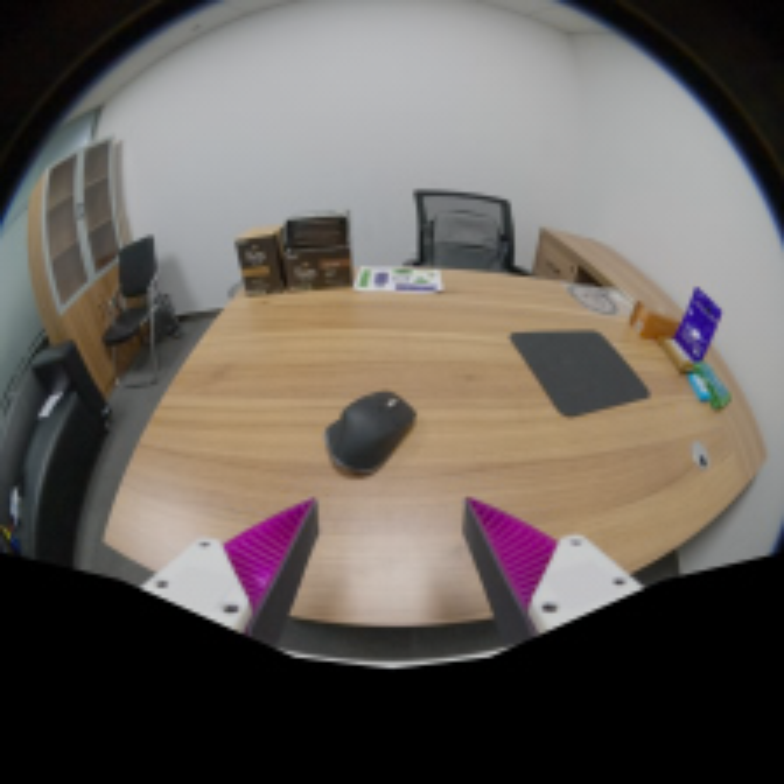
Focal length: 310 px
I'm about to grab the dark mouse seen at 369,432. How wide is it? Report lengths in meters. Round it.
That'd be about 0.07 meters.

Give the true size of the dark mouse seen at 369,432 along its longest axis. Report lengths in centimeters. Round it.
close to 11 centimeters

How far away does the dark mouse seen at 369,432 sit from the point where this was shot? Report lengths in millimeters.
Estimated at 327 millimeters.

